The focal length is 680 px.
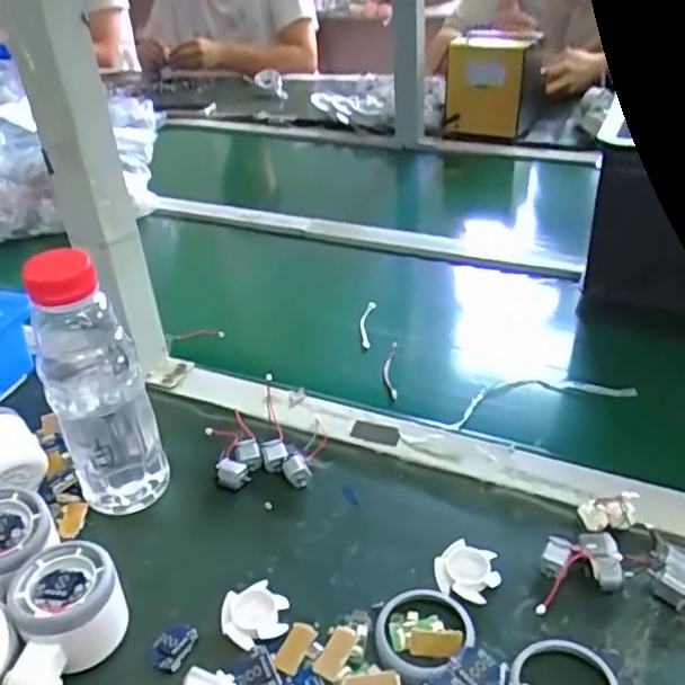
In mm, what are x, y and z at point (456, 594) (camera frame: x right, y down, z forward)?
(72, 159, 432)

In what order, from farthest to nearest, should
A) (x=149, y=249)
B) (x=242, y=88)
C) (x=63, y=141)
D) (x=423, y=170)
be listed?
1. (x=242, y=88)
2. (x=423, y=170)
3. (x=149, y=249)
4. (x=63, y=141)

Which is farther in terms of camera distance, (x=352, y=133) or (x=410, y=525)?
(x=352, y=133)

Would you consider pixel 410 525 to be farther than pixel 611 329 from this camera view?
No

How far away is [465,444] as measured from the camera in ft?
1.764

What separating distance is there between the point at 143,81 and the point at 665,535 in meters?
1.606

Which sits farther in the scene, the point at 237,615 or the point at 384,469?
the point at 384,469

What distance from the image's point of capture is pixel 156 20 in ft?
6.122

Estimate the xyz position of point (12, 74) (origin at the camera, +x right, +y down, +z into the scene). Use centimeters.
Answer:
(-42.8, -34.7, 88.6)

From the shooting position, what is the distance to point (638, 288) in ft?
2.164

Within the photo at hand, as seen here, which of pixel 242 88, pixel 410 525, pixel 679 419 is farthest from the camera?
pixel 242 88

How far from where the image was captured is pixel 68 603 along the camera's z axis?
0.389m

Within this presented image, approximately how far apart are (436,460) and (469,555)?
0.315ft

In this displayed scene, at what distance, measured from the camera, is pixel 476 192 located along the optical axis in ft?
3.855

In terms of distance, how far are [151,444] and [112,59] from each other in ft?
6.081

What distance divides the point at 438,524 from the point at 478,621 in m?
0.074

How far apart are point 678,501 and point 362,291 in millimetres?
497

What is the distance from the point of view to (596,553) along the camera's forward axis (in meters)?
0.443

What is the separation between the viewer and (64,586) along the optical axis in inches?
15.66

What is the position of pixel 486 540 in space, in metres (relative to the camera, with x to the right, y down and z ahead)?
(0.097, 0.134, 0.462)

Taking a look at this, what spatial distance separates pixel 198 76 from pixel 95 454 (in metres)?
1.406

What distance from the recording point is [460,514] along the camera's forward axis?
48.5cm

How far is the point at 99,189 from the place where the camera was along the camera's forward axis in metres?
0.528
